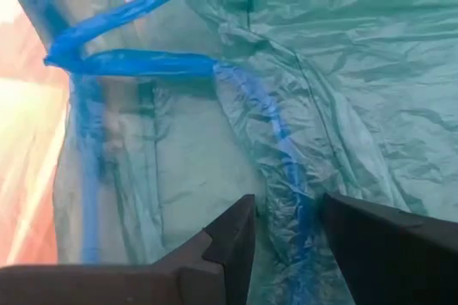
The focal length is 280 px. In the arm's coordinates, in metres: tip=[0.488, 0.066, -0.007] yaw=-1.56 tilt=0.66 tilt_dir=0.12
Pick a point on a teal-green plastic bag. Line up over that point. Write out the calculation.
Teal-green plastic bag: pixel (359, 98)
Spot straight below the gripper: (289, 203)
Gap right in the image ≈ 0.030 m
Gap up in the image ≈ 0.043 m
Image right, in the arm's axes = (cos(yaw), sin(yaw)) = (cos(-1.56), sin(-1.56)) = (0.011, -1.000)
Image up, in the arm's axes = (-sin(yaw), cos(yaw)) = (1.000, 0.011)
Move = gap right × image right + gap up × image up = 0.030 × (0.011, -1.000) + 0.043 × (1.000, 0.011) = (0.043, -0.030) m
Goal = tip + move = (0.488, 0.066) + (0.043, -0.030) = (0.531, 0.036) m
Distance to move = √(0.043² + (-0.030)²) = 0.052 m
Lined up before moving (within 0.02 m)? 0.052 ≥ 0.02, so no
